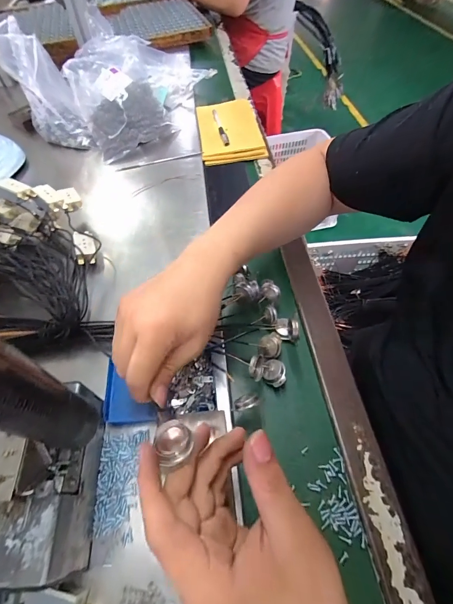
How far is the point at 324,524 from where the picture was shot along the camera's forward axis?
1.029 feet

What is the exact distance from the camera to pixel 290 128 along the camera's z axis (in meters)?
2.193

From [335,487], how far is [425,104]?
35.8 centimetres

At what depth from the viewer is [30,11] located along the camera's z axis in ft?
3.226

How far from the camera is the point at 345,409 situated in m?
0.359

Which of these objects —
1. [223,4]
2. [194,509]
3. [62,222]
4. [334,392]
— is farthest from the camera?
[223,4]

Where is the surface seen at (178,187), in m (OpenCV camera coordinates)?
(-0.094, -0.221, 0.554)

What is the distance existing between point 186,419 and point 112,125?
54.5 cm

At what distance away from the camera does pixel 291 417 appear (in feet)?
1.182

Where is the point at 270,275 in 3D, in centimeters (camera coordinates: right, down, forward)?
(6.0, -4.4, 44.7)

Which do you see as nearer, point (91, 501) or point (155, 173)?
point (91, 501)

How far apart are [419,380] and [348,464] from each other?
110mm

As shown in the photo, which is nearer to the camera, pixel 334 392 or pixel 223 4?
pixel 334 392

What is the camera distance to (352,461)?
1.103 ft

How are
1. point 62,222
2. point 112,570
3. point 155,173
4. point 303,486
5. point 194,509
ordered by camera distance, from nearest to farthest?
point 194,509
point 112,570
point 303,486
point 62,222
point 155,173

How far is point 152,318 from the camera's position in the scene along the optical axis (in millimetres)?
231

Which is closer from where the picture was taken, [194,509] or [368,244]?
[194,509]

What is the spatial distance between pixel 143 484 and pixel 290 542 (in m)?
0.086

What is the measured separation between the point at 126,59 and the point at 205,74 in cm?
24.8

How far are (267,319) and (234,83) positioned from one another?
0.766 m

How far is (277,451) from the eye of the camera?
1.117ft

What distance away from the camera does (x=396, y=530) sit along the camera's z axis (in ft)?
1.023

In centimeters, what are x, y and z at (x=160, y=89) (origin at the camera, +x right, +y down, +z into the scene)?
(-15.7, -50.7, 65.0)
